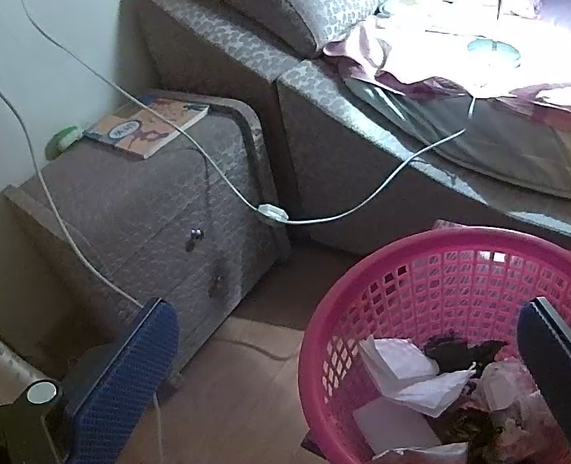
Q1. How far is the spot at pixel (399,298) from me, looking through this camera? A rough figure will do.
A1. 32 centimetres

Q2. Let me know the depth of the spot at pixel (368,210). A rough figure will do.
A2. 87 centimetres

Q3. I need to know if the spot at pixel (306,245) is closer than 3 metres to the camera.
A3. yes

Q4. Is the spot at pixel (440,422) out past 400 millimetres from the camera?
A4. no

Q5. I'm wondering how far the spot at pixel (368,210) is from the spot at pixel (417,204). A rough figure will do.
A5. 12 centimetres

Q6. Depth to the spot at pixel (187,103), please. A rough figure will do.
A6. 88 centimetres

